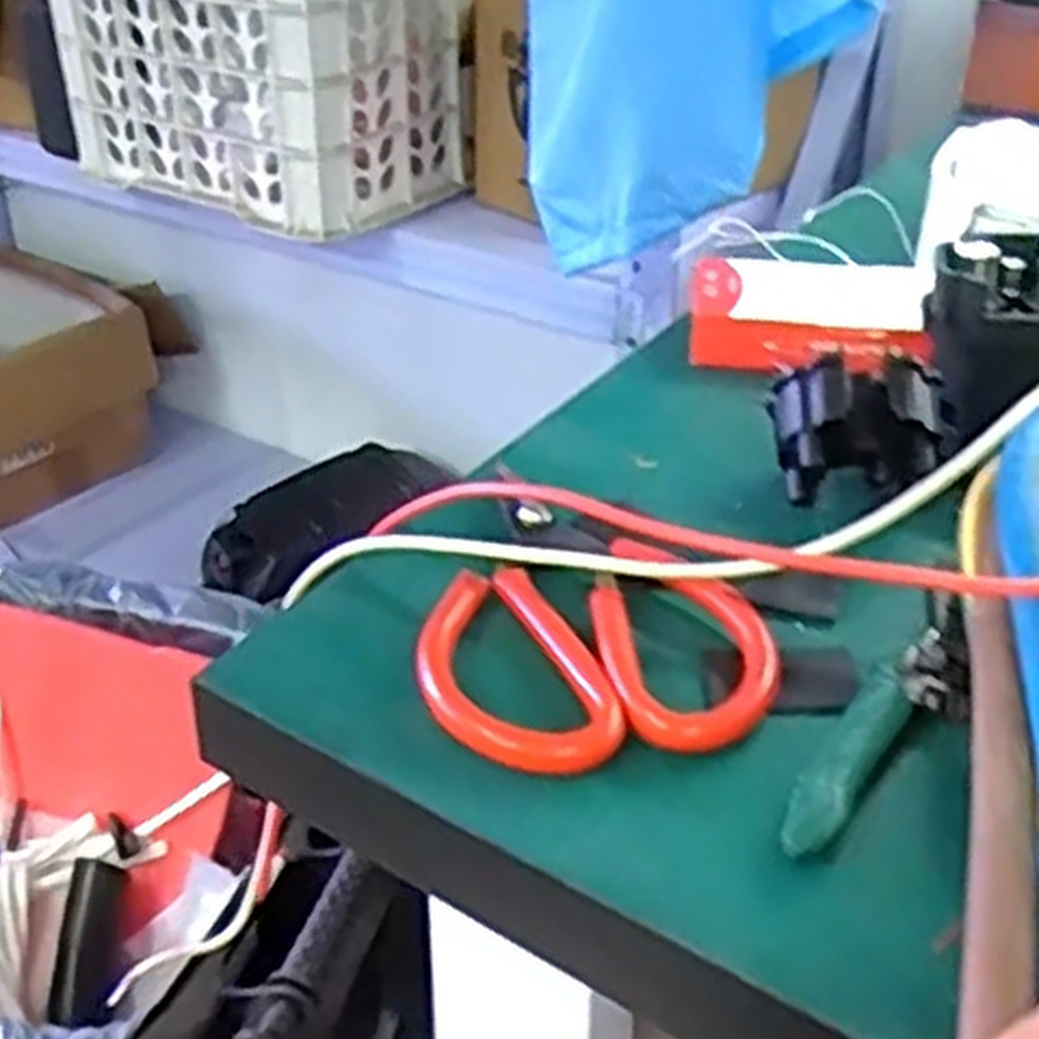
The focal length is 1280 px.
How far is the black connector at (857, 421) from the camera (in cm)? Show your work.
Edge pixels: (771, 426), (947, 426)
True size ≈ 6.9 cm
Apparent size = 947 − 771 = 176 px
Depth = focal length × true size ÷ apparent size = 1280 × 6.9 ÷ 176 = 50.2 cm
